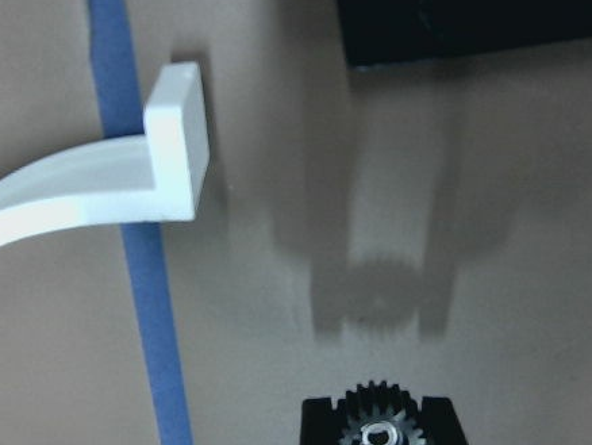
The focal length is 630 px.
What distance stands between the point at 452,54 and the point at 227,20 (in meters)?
0.048

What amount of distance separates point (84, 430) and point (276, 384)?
0.210 feet

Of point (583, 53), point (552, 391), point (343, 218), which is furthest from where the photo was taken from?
point (552, 391)

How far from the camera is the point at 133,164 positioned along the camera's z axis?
13.6 cm

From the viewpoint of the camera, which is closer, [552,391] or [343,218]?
[343,218]

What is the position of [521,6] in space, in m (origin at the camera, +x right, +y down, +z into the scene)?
(0.044, -0.042, 0.119)

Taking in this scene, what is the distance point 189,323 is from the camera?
17.6 centimetres

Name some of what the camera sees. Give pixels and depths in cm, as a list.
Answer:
- bearing gear (376, 442): 15.6 cm

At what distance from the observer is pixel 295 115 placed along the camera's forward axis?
144 millimetres

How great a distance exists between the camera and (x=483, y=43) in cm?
12.3

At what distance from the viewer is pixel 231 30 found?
0.135m

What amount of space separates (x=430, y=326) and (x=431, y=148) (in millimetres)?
54

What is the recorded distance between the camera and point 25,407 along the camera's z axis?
0.644ft

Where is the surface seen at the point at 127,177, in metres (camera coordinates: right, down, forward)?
(-0.035, -0.009, 0.131)

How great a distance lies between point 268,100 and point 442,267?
0.206 ft

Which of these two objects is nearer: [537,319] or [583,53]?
[583,53]

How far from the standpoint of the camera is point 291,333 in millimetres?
176

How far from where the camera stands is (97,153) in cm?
14.5
